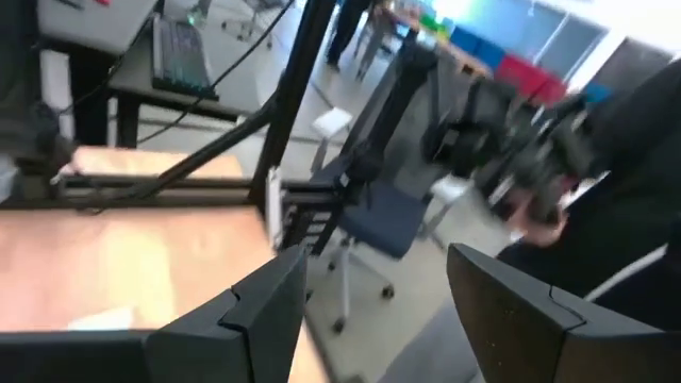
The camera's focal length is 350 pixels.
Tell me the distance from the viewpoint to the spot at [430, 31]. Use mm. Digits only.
3777

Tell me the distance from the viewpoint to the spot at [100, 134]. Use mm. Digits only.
842

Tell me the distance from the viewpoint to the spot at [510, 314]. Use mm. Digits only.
72

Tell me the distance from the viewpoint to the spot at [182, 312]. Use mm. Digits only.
500

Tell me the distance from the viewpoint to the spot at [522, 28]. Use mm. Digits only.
4252

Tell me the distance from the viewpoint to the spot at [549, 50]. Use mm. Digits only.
4435

